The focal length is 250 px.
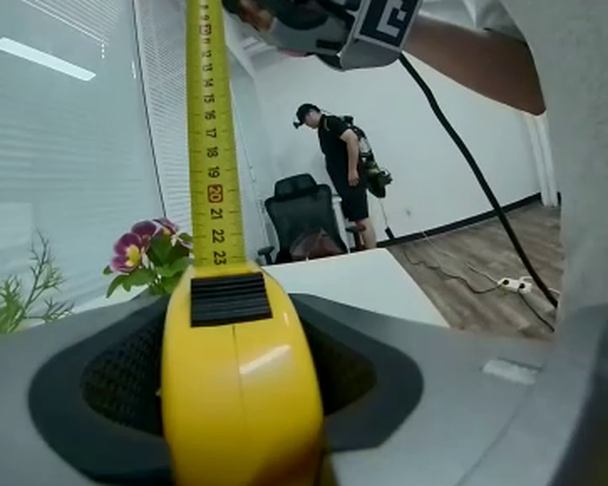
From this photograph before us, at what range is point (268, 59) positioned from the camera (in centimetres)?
261.9

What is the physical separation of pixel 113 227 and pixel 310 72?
2999 millimetres

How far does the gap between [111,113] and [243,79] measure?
2004 mm

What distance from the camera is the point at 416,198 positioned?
9.690 ft

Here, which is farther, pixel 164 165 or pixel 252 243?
pixel 252 243

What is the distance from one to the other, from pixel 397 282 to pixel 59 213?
0.633 meters

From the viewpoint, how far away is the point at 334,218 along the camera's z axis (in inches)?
72.36

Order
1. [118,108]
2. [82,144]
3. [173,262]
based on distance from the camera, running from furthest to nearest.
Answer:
[118,108] > [82,144] > [173,262]

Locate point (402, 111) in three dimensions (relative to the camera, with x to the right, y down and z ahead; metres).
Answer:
(1.245, -1.463, 2.777)

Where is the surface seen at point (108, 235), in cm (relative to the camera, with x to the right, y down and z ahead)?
(-47.4, 0.6, 51.2)

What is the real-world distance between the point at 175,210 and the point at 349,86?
2.788 meters

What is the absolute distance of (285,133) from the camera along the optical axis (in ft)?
9.143

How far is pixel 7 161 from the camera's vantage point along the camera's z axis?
24.7cm

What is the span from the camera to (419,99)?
2750 mm

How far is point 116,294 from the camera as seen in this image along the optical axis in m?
0.481

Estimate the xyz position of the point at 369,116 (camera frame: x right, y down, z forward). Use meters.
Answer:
(0.829, -1.419, 2.786)

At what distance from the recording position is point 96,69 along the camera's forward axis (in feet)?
1.428

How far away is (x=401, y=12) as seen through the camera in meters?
0.146

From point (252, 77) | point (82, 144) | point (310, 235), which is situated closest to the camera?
point (82, 144)

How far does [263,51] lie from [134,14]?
248.3cm

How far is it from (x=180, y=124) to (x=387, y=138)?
8.444ft

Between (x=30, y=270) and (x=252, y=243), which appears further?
(x=252, y=243)

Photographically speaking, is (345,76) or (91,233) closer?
(91,233)
